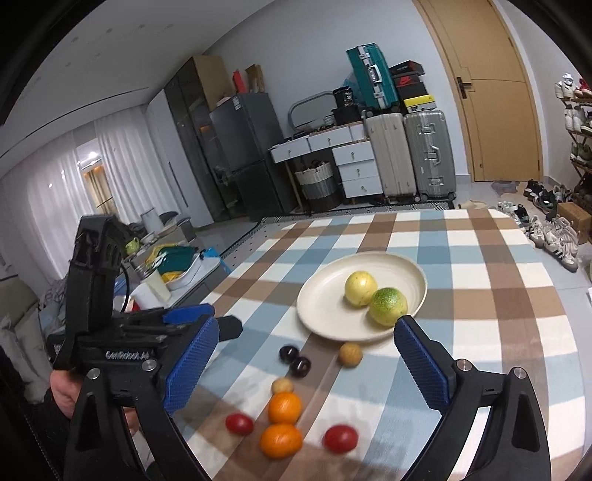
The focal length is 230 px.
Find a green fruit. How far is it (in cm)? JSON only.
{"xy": [389, 303], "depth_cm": 26.2}
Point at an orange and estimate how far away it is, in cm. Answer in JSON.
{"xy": [280, 440], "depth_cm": 15.5}
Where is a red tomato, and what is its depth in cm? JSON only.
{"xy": [340, 440], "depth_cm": 15.0}
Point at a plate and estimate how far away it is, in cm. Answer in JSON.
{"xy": [323, 309], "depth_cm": 34.6}
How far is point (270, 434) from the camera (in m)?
0.16
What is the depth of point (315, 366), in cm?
26.4
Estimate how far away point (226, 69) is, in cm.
206.2
